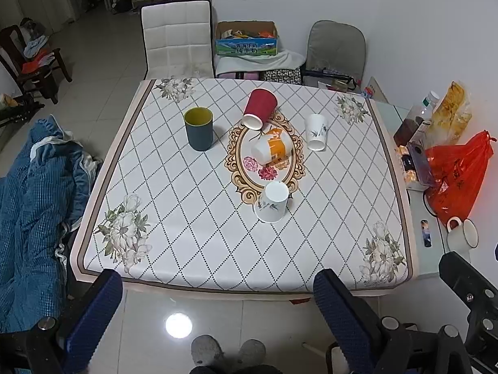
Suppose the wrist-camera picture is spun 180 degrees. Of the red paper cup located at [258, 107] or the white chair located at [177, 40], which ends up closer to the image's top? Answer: the red paper cup
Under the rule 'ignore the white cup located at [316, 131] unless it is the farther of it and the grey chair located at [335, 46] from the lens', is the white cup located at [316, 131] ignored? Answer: yes
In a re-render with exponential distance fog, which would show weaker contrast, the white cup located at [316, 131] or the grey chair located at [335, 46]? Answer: the grey chair
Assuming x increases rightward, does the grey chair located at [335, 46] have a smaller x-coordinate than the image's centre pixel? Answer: no
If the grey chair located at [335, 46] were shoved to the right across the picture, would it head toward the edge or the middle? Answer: the edge
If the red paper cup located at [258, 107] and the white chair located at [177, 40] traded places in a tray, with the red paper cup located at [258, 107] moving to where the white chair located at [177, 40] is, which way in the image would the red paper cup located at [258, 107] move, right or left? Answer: left
